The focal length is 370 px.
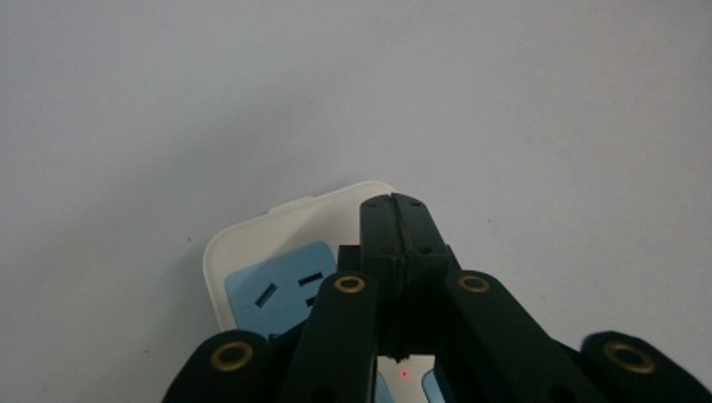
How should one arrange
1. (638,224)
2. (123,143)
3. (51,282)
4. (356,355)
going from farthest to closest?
(638,224), (123,143), (51,282), (356,355)

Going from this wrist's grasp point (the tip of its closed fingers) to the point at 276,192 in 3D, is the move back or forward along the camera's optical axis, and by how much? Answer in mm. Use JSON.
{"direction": "forward", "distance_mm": 40}

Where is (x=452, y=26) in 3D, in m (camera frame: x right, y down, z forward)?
(0.053, -0.097, 0.200)

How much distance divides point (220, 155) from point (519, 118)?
0.147 m

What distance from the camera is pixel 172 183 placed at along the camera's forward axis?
0.486 feet

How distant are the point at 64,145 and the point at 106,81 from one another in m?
0.033

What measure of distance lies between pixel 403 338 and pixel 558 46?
0.206m

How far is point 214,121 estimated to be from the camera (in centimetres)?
16.0

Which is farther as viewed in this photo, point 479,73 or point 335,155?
point 479,73

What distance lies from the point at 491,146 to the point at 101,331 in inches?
7.06

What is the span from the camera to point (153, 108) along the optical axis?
6.20 inches

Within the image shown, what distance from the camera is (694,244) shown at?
17.8cm

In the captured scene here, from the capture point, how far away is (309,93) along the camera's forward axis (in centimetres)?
17.2

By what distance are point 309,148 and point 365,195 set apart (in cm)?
4.6

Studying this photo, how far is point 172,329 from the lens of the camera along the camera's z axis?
131mm

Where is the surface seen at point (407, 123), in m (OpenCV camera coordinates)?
(0.024, -0.038, 0.175)

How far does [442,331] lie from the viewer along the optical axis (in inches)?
2.83

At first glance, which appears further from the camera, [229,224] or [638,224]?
[638,224]

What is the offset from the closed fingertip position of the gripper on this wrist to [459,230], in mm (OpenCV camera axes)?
(36, 5, 48)

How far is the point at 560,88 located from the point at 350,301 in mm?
191

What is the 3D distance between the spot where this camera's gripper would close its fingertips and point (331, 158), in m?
0.060

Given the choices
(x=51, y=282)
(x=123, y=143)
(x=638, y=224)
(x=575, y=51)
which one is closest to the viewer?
(x=51, y=282)

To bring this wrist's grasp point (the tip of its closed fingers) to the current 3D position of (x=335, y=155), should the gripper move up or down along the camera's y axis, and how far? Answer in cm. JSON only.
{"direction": "up", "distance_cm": 2.8}

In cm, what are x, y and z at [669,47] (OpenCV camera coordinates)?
(19.2, -9.5, 22.2)

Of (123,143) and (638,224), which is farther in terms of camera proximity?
(638,224)

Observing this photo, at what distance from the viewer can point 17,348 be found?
4.81 inches

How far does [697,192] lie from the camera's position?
18.9 cm
